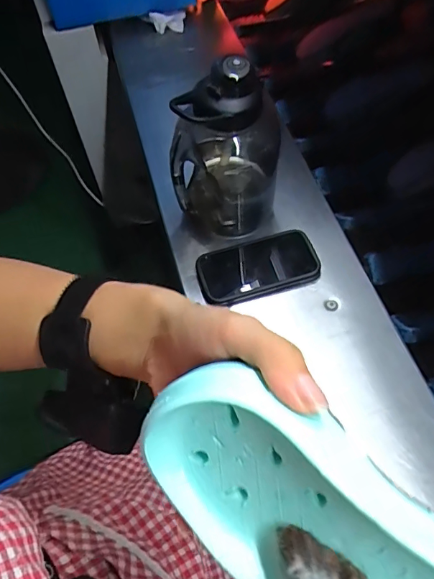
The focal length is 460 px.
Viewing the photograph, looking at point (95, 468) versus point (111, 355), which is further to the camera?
point (95, 468)

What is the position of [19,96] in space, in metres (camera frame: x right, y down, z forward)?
(-0.572, -0.558, 1.332)

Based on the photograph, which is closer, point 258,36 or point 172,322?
point 172,322

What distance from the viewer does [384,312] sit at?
1.855ft

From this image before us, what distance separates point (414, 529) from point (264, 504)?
59mm

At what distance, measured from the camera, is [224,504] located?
20.1 cm

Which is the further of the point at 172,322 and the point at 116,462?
the point at 116,462

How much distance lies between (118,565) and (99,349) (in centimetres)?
17.8

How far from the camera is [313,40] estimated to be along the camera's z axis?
0.876 m

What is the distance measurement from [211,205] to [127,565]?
416 mm

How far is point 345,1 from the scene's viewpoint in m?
1.038

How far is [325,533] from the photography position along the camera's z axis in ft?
0.608

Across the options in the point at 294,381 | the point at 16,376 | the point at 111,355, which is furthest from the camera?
the point at 16,376

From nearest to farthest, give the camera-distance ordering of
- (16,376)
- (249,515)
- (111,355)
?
(249,515)
(111,355)
(16,376)

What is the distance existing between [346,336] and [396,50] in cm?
57.6

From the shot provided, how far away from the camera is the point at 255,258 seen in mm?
614

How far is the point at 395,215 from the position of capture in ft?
2.364

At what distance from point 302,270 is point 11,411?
105.4cm

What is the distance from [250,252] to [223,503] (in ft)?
1.450

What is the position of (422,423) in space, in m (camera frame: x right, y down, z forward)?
(0.221, 0.144, 0.494)

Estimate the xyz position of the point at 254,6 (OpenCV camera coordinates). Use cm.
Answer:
(8.3, -61.9, 100.8)

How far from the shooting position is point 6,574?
9.04 inches

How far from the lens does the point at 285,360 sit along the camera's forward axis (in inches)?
7.15
